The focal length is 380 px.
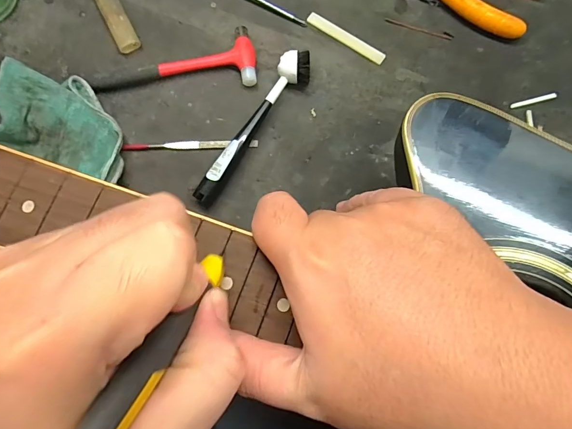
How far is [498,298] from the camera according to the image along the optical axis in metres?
0.140

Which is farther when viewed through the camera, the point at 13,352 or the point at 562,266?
the point at 562,266

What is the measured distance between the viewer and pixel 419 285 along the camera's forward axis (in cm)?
14.7

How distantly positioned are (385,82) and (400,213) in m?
0.200

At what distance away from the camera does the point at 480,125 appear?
8.26 inches

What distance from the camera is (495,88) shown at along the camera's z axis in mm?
321

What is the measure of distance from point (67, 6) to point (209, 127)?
0.623 ft

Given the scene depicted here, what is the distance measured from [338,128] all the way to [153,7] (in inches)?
8.33

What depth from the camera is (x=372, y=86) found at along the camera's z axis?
12.92 inches

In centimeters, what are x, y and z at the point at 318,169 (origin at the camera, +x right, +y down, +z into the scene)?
(2.8, -3.8, 31.7)

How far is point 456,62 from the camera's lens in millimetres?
328

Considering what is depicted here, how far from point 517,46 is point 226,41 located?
267 millimetres

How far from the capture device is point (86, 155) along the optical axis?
0.311 m

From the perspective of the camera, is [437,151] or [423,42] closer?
[437,151]

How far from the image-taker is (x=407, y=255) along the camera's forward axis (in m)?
0.155

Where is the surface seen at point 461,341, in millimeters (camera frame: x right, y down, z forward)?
(62, 44, 134)

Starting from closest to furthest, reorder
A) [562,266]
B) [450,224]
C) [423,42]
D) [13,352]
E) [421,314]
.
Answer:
1. [13,352]
2. [421,314]
3. [450,224]
4. [562,266]
5. [423,42]

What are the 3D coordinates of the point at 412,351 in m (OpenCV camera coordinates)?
(0.046, 0.049, 0.137)

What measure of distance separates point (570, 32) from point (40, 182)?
0.440 metres

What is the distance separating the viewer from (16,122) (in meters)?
0.298

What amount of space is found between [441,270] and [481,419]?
51 mm

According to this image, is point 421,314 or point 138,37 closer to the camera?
point 421,314

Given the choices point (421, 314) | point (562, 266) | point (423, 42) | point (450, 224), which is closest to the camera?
point (421, 314)
